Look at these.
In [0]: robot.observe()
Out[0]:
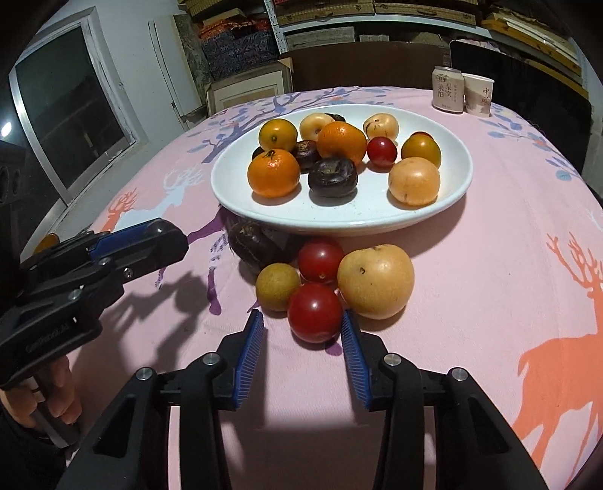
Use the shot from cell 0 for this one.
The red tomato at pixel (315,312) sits 11.1 cm from the camera.
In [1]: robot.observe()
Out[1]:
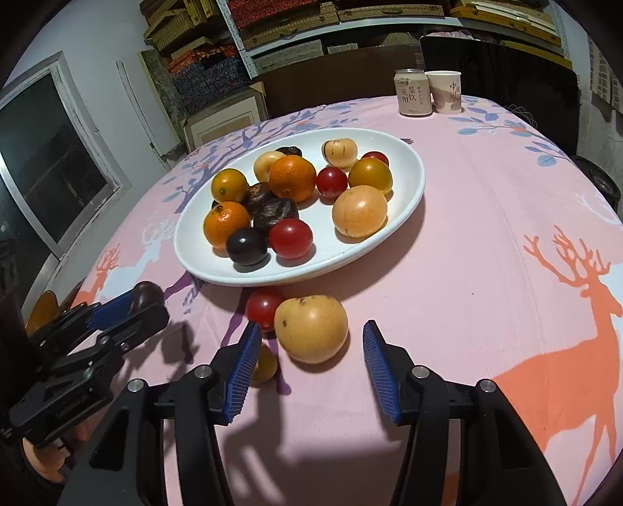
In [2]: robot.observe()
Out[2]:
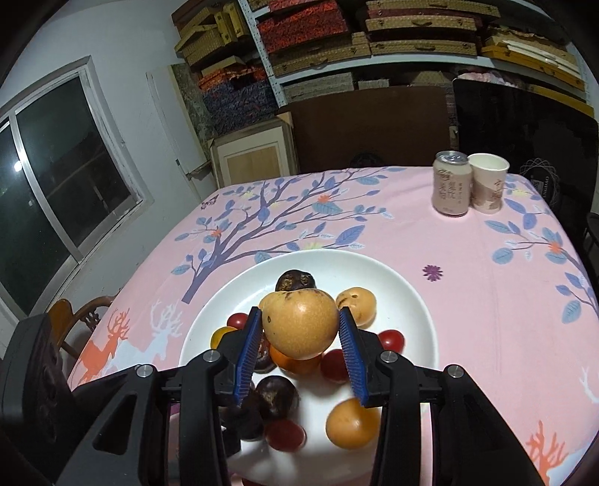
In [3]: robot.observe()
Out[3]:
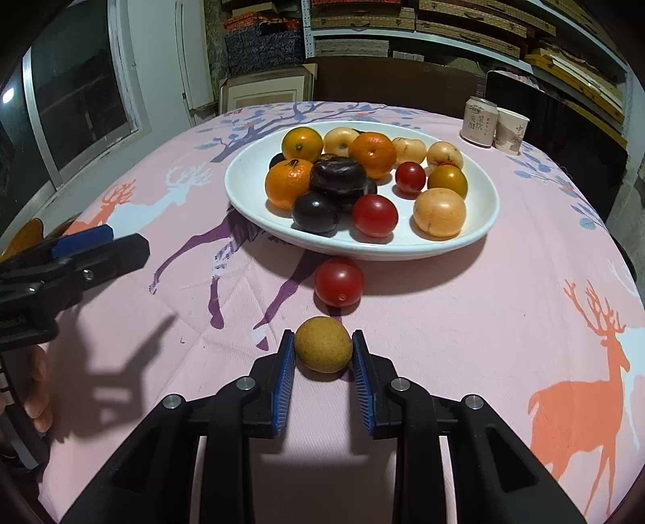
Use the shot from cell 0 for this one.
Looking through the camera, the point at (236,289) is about 15.9 cm away.
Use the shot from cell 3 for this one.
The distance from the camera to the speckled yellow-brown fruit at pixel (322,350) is 11.0 cm.
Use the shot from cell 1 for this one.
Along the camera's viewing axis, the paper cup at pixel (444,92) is 29.4 cm out.
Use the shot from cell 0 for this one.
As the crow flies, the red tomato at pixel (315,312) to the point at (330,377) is 3.7 cm.
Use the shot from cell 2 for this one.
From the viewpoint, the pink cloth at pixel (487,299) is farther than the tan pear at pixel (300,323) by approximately 8.1 cm.
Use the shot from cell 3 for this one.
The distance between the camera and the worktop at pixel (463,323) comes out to 13.6 cm.
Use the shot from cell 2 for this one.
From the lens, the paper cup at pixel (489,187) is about 24.9 cm away.
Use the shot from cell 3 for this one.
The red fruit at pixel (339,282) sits 13.4 cm from the camera.
